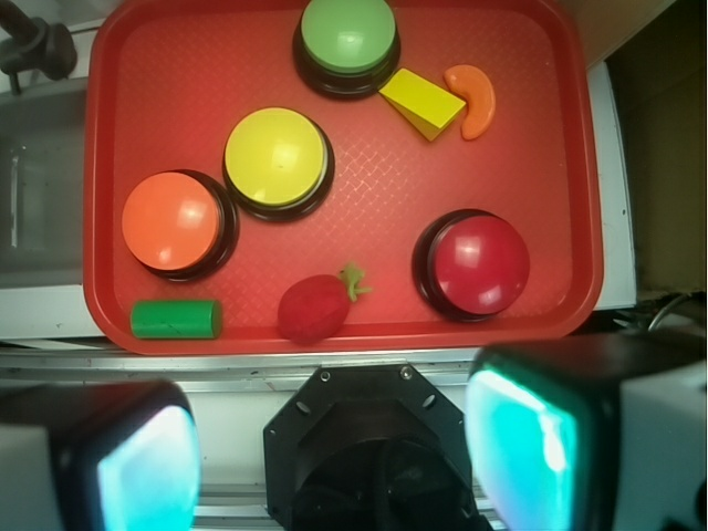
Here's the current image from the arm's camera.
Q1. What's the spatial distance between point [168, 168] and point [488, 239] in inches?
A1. Just about 10.0 inches.

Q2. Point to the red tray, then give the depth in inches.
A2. [154, 110], 11.5 inches

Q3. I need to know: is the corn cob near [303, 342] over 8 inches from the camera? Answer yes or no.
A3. I don't see the corn cob anywhere in the frame.

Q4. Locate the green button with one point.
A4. [347, 35]

